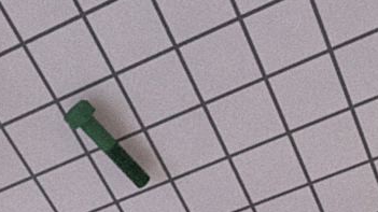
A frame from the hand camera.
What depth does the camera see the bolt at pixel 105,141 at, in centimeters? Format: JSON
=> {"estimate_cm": 13.2}
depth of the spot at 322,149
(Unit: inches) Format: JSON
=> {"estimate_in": 5.7}
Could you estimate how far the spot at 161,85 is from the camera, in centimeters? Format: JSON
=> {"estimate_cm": 13.3}
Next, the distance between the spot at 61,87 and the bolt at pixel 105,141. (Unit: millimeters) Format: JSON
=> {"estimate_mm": 19}
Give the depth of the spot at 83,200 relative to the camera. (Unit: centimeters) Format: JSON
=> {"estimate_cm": 14.7}
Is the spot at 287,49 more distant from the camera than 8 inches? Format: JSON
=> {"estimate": false}
